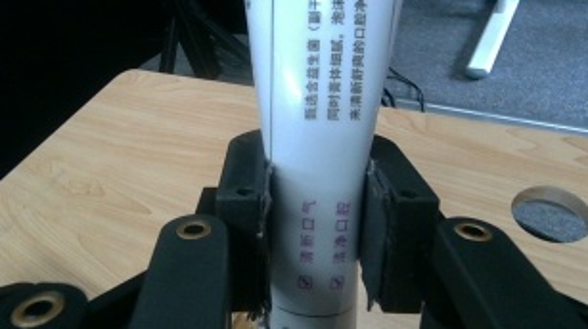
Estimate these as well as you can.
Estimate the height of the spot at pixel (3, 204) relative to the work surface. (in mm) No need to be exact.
0
